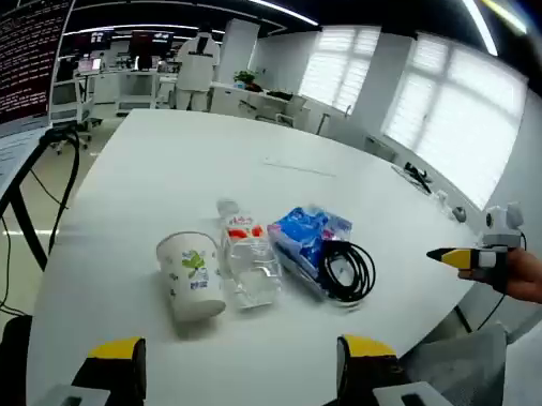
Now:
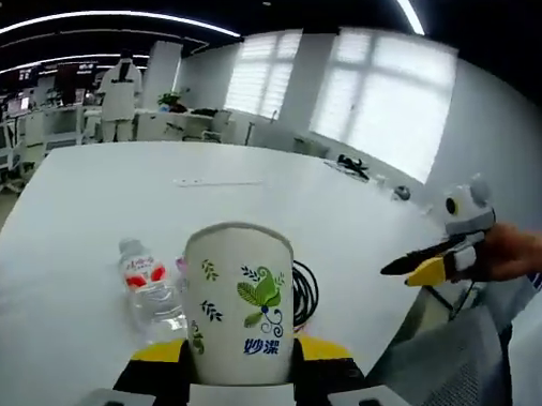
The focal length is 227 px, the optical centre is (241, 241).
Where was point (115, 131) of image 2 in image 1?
[189, 100]
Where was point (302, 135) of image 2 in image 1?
[374, 135]
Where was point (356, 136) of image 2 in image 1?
[425, 147]
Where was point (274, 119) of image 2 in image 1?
[348, 114]
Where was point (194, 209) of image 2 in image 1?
[276, 186]
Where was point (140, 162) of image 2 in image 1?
[224, 134]
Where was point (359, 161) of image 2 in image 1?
[424, 172]
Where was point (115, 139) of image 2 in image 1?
[189, 108]
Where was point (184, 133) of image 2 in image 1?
[257, 112]
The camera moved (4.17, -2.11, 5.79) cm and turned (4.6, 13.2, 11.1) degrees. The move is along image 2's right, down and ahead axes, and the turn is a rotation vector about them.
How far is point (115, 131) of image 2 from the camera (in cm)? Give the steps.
Same point in image 1: (189, 100)
Lens distortion: too large to triangulate
Depth: about 225.6 cm
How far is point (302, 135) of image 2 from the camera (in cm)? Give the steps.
Same point in image 1: (374, 135)
Lens distortion: too large to triangulate
Depth: about 297.4 cm
